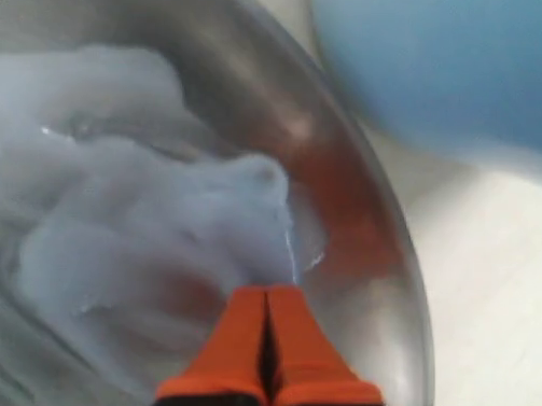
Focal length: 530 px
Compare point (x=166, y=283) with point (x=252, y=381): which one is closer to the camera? point (x=252, y=381)
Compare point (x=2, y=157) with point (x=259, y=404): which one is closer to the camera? point (x=259, y=404)
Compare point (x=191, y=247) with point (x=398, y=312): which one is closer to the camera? point (x=191, y=247)
